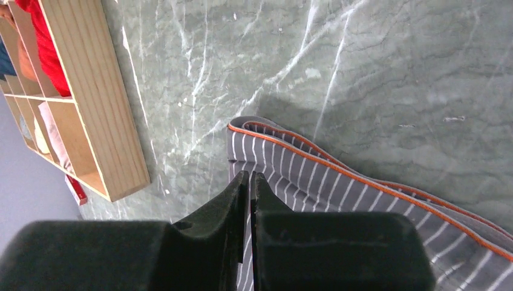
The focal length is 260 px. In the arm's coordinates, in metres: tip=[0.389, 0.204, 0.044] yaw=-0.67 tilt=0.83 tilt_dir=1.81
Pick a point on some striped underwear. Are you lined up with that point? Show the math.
Striped underwear: at (314, 183)
Where the gripper would land, going straight down: (271, 165)
Gap right in the image ≈ 0.028 m
Gap up in the image ≈ -0.003 m
Image right, in the arm's axes = (cos(yaw), sin(yaw)) = (cos(-0.67), sin(-0.67)) = (0.784, -0.621)
Image up, in the arm's axes = (-sin(yaw), cos(yaw)) = (0.621, 0.784)
Move = gap right × image right + gap up × image up = 0.028 × (0.784, -0.621) + (-0.003) × (0.621, 0.784) = (0.020, -0.020) m
New position = tip + move = (0.389, 0.204) + (0.020, -0.020) = (0.409, 0.184) m
Length of the move = √(0.020² + (-0.020)²) = 0.028 m
Lined up (within 0.02 m)? 0.028 ≥ 0.02, so no
